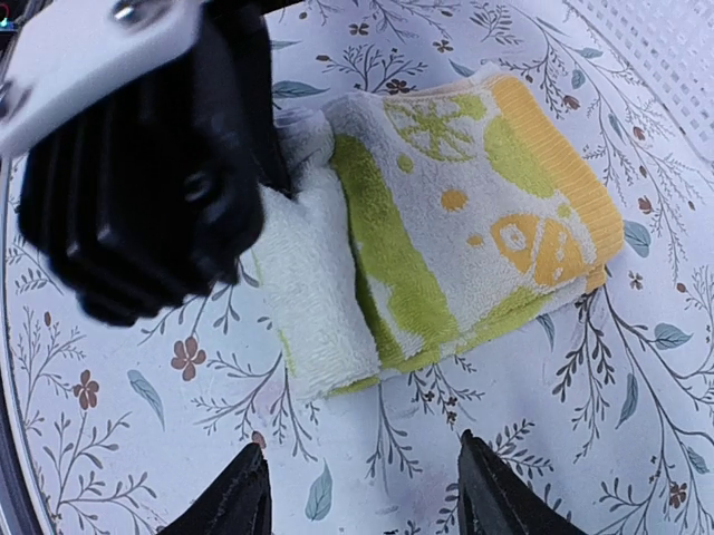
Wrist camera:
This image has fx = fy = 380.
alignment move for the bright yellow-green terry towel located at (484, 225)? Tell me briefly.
Shift 0.050 m to the right and 0.039 m up.
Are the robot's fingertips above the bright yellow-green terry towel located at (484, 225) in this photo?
No.
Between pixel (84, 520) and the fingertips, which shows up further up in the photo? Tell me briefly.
The fingertips are further up in the photo.
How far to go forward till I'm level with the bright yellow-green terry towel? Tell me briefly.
About 0.078 m, forward only.
